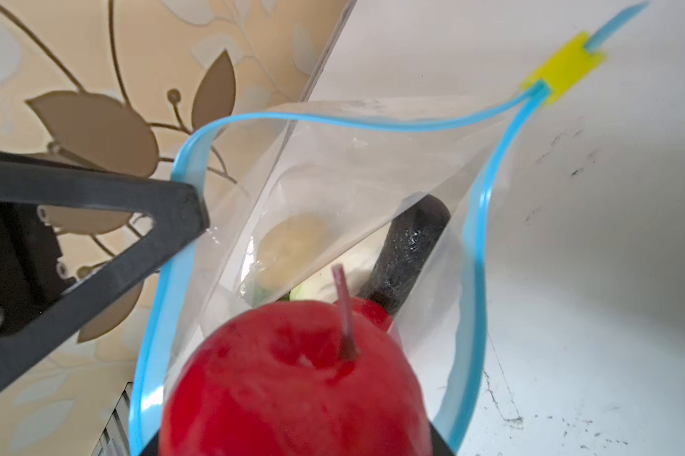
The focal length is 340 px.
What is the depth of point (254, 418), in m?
0.061
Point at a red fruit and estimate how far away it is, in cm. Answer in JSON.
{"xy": [297, 443], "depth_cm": 5.9}
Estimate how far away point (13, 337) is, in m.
0.094
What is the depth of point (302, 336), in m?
0.074
